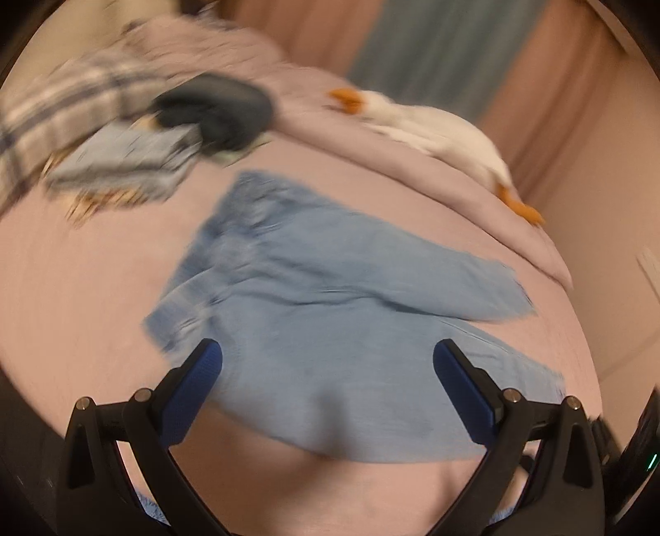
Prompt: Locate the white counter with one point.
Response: no white counter in view

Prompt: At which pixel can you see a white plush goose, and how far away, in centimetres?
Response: (429,128), 66.6 centimetres

